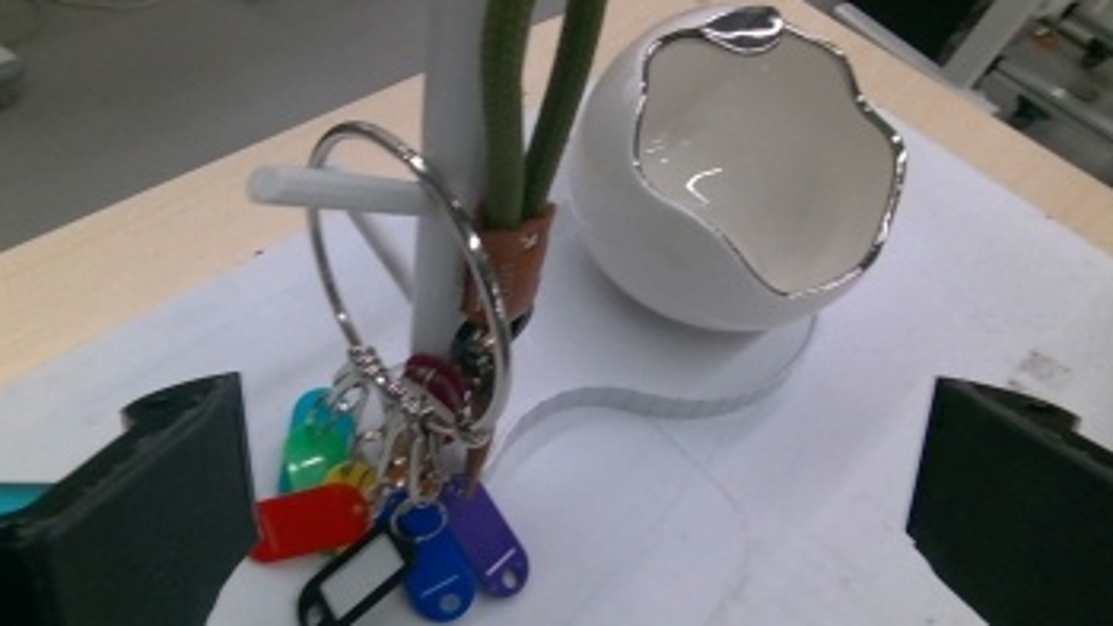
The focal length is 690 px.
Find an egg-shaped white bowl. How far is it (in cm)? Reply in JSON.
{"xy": [732, 163], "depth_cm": 32.2}
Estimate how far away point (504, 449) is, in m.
0.27
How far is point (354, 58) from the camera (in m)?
1.42
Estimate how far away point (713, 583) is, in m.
0.26
